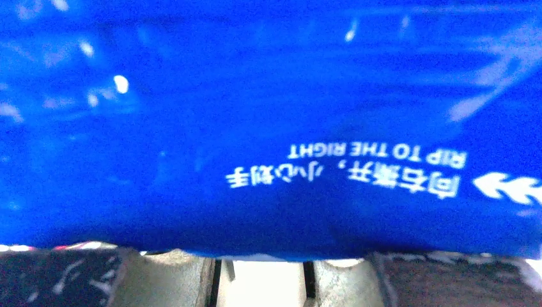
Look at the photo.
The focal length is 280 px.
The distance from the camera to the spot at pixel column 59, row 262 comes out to 3.3 cm.
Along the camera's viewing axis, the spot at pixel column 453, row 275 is 3.3 cm out.
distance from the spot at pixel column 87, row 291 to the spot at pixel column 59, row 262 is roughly 0.6 cm
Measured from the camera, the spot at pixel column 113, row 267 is 3.2 cm away.
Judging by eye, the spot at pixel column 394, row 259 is 3.3 cm from the camera.
